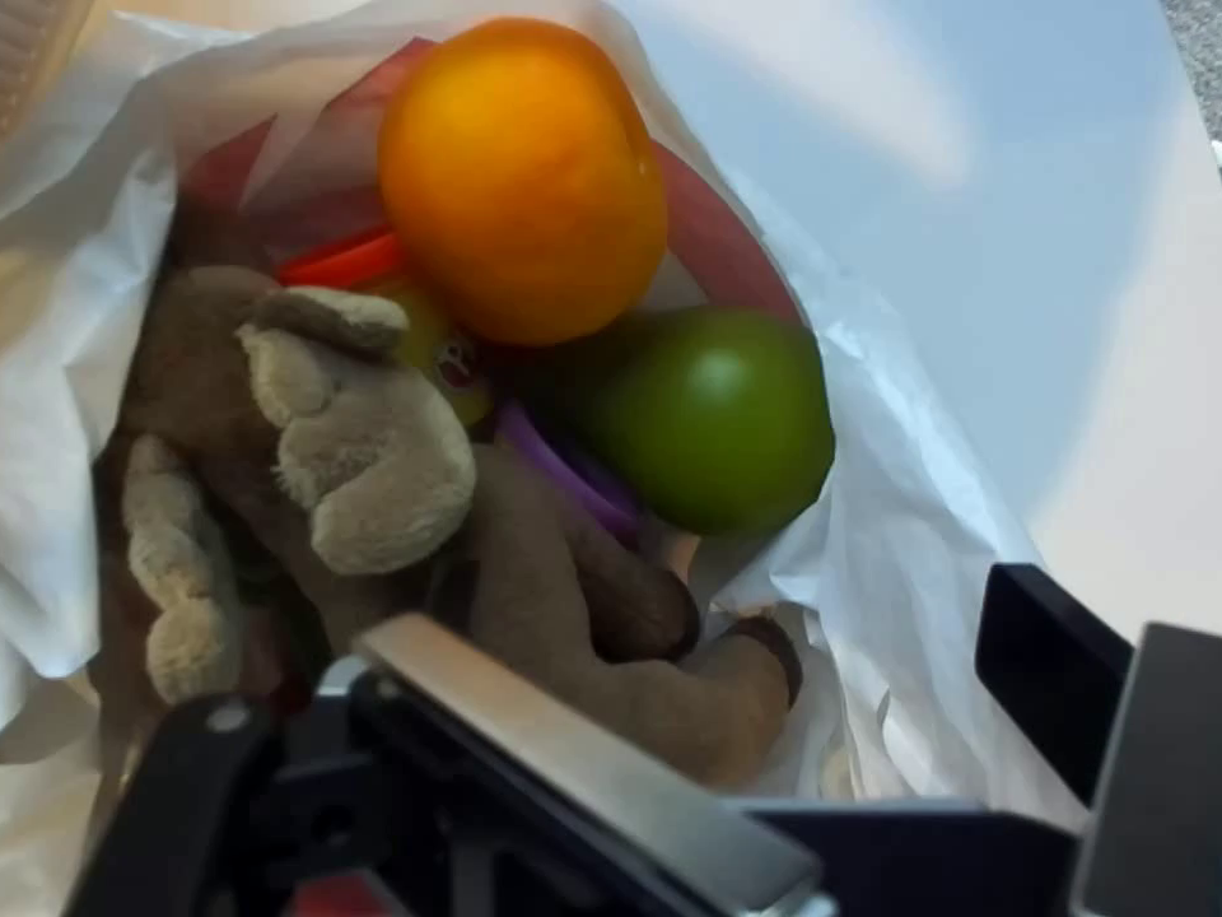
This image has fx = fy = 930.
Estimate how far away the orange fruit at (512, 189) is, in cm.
21.0
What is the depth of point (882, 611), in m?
0.212
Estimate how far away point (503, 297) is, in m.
0.215
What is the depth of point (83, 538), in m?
0.173
